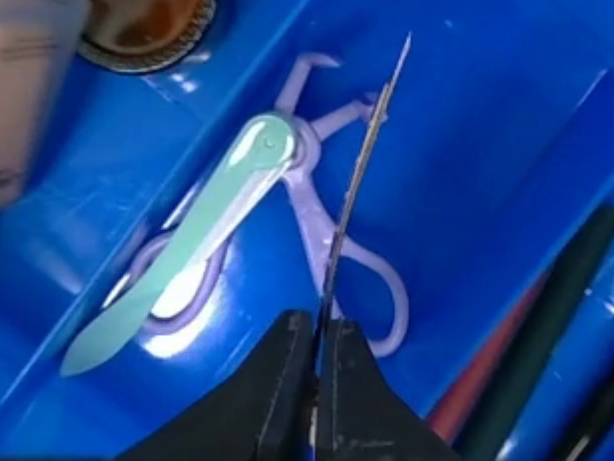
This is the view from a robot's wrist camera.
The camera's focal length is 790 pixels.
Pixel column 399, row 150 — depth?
I'd say 9.4 in.
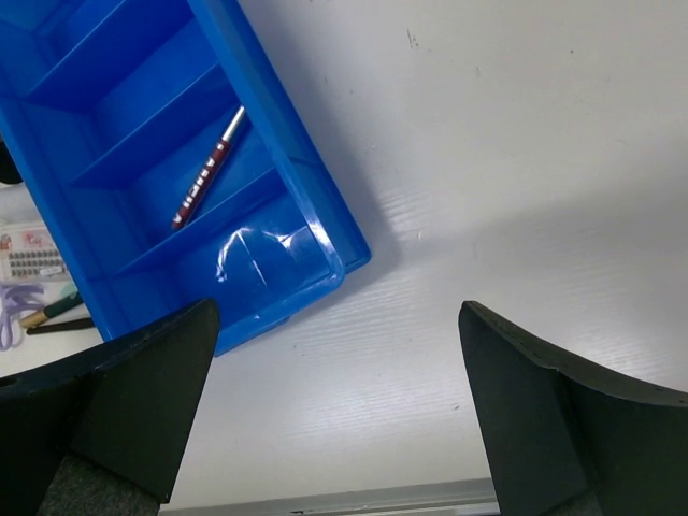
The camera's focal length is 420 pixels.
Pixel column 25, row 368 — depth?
I'd say 18.3 in.
